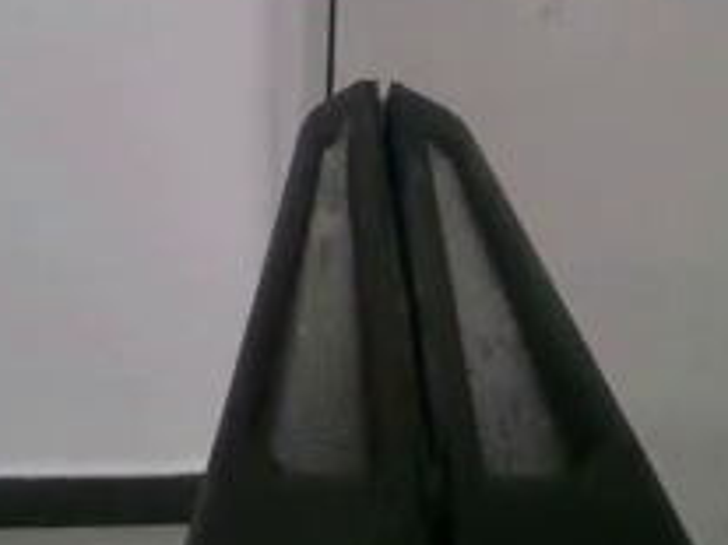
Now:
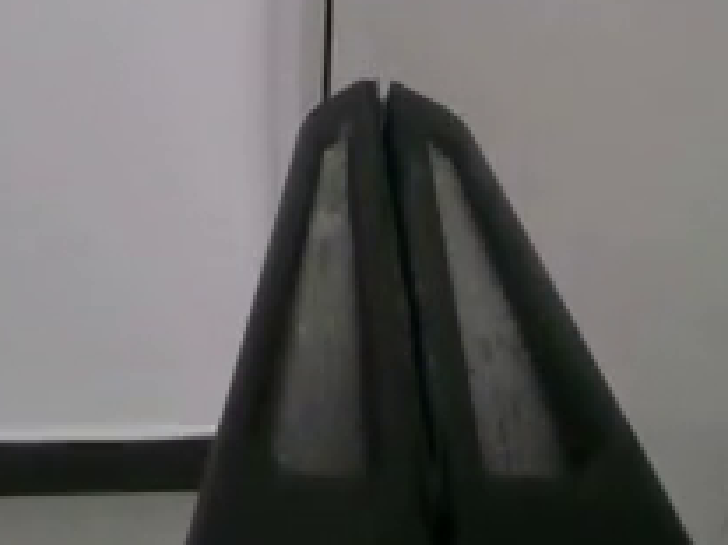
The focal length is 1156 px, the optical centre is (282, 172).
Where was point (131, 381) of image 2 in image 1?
[136, 419]
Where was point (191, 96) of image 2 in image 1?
[196, 154]
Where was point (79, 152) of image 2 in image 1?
[88, 206]
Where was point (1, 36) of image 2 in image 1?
[15, 99]
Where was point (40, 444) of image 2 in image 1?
[47, 479]
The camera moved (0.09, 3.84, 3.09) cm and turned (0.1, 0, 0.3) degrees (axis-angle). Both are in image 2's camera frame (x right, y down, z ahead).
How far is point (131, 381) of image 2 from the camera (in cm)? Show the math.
In image 1: (136, 419)
Lens distortion: small
Corrected for the turn = (136, 419) rotated by (-0.1, 0, -0.3) degrees = (137, 422)
Shift in y = 422 − 381 = 41 px
Pixels from centre = 422 − 172 = 250 px
Depth = (focal length × move down − pixels from centre × move ahead) / shift = (1156 × 3.84 − 250 × 3.09) / 41 = (4439.04 − 772.5) / 41 = 3666.54 / 41 = 89.4 cm
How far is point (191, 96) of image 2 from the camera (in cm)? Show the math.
In image 1: (196, 154)
Lens distortion: small
Corrected for the turn = (196, 154) rotated by (-0.1, 0, -0.3) degrees = (196, 156)
Shift in y = 156 − 96 = 60 px
Pixels from centre = 156 − 172 = -16 px
Depth = (focal length × move down − pixels from centre × move ahead) / shift = (1156 × 3.84 − (-16) × 3.09) / 60 = (4439.04 − (-49.44)) / 60 = 4488.48 / 60 = 74.8 cm
